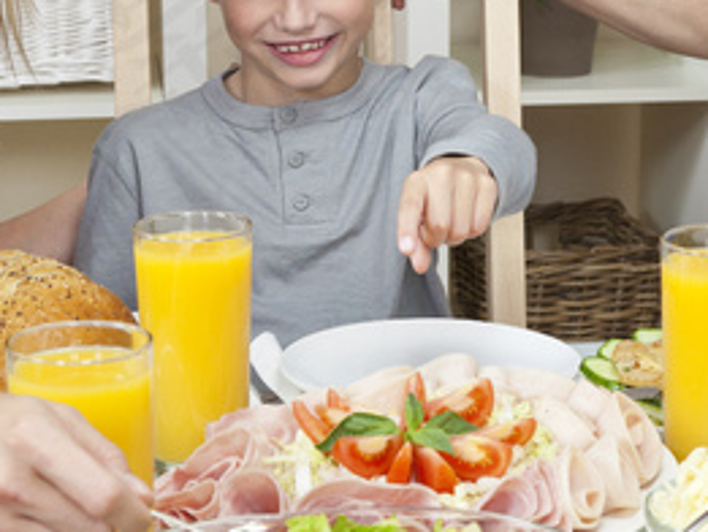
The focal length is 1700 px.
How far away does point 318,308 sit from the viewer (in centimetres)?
202

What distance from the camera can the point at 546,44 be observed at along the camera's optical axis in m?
2.71

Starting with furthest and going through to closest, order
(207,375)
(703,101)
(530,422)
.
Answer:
(703,101)
(207,375)
(530,422)

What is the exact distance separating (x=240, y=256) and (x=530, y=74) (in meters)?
1.48

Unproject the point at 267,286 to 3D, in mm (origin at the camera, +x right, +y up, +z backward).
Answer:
(-103, -24, -2043)

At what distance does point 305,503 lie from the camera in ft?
3.31

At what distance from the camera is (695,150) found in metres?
2.85

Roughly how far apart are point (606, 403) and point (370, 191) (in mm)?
906

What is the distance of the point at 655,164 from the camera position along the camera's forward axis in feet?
10.1

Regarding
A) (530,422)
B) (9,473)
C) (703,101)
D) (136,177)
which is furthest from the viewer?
(703,101)

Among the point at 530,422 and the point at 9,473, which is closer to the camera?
the point at 9,473

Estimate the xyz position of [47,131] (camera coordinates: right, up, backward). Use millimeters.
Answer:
(-549, 241, -3063)

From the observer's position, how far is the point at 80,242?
6.76 ft

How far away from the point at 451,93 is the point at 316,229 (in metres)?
0.23

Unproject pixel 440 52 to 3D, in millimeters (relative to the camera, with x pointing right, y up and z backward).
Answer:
(136, 334, -2654)

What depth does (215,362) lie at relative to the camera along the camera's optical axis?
1320mm

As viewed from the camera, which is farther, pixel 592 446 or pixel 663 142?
pixel 663 142

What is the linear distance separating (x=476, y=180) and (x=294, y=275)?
0.47 m

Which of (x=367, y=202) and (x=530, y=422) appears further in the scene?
(x=367, y=202)

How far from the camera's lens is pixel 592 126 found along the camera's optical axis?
3.19 meters

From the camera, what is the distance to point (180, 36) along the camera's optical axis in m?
2.61

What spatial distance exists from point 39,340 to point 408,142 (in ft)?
3.38

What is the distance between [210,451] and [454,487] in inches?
6.5
